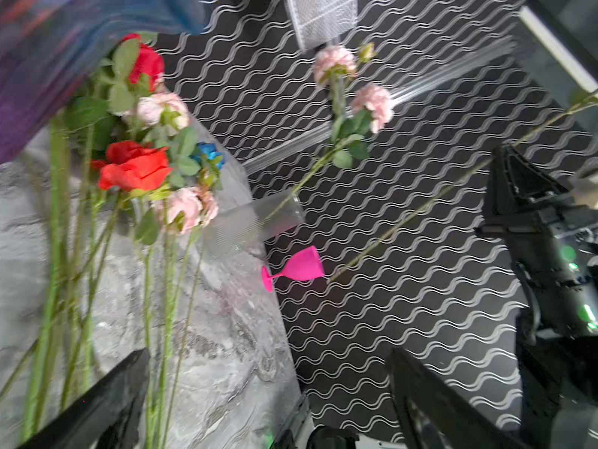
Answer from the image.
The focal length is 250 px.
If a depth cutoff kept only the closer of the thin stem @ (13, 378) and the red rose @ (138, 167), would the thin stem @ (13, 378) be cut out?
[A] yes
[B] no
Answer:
B
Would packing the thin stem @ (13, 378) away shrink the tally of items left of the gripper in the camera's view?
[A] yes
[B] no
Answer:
A
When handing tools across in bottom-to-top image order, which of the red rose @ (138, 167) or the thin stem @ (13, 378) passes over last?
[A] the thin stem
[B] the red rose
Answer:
B
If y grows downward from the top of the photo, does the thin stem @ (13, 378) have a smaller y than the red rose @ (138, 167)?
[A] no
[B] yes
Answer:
A
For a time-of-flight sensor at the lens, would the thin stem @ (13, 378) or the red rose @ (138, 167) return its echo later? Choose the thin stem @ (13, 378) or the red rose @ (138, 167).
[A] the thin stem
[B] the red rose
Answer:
B
